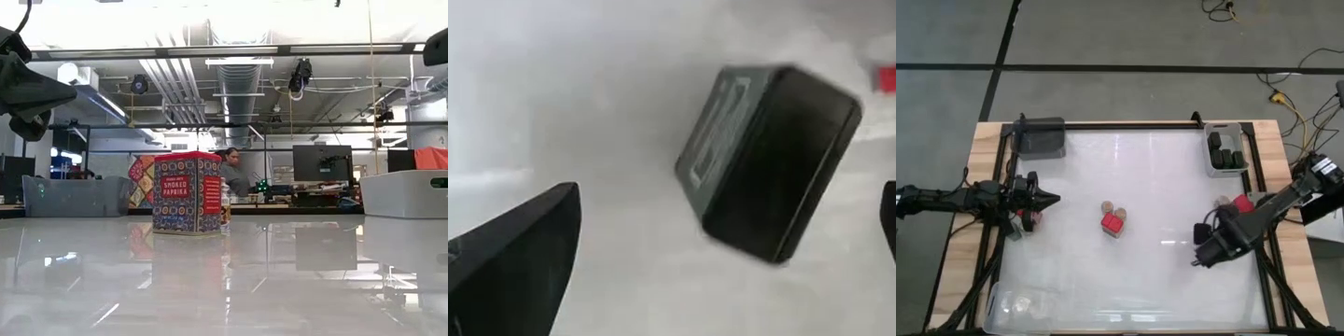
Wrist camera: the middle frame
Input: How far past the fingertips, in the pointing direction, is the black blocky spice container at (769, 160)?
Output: 33 mm
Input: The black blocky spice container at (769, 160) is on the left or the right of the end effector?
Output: right
